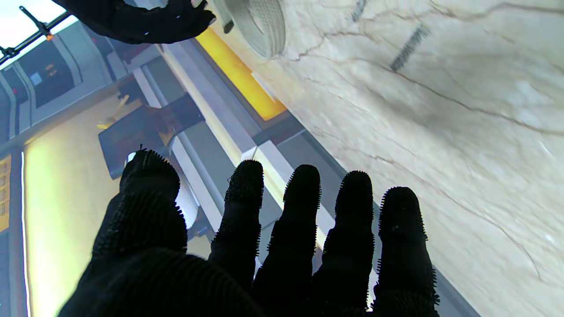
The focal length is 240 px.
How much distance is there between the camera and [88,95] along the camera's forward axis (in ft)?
2.27

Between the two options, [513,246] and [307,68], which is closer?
[513,246]

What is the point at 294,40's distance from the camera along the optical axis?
0.33m

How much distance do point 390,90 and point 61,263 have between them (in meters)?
0.64

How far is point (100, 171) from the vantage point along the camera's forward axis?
55.8 cm

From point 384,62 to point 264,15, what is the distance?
0.605ft

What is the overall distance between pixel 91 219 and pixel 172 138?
0.24 metres

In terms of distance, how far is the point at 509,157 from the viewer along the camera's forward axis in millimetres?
167

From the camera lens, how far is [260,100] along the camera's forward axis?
0.59 m

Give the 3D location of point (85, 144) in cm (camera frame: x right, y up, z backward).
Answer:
(-48.1, 5.7, -60.6)

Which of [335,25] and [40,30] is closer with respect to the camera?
[335,25]

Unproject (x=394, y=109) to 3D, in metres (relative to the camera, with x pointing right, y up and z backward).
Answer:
(0.120, 0.058, -0.243)

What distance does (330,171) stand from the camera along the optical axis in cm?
49.0

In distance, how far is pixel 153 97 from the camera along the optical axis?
0.64 metres

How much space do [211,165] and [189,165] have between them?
5.1 centimetres

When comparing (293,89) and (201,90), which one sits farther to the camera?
(201,90)

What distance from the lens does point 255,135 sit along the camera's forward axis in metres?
0.55
